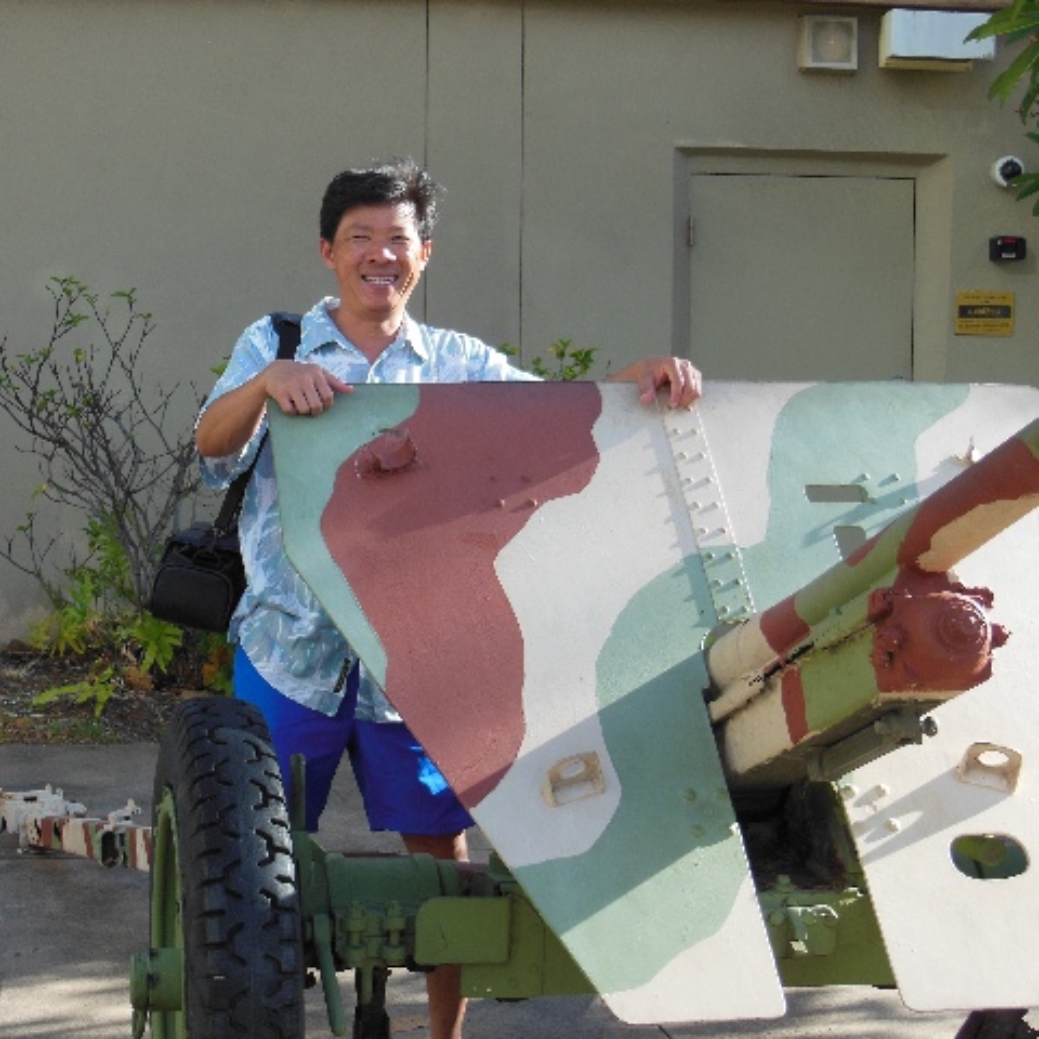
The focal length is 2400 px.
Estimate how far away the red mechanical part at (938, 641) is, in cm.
272.0
